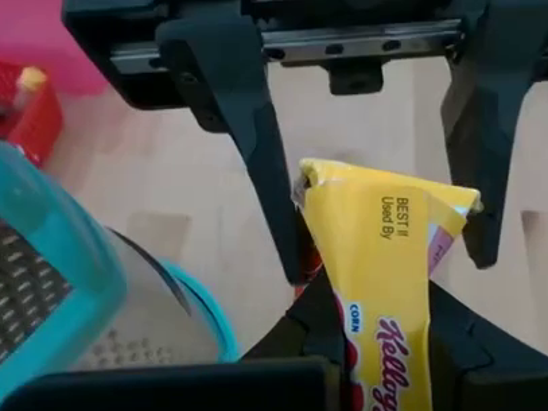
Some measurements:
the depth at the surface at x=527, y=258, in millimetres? Around 340 millimetres.
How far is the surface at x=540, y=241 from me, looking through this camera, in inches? It's 13.6 inches away.
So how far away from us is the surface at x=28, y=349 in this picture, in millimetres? 143 millimetres or so.
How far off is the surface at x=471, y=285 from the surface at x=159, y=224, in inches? 10.1 inches
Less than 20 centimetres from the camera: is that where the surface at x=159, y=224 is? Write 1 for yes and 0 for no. 0
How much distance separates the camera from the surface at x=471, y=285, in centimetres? It's about 33.3 centimetres away.
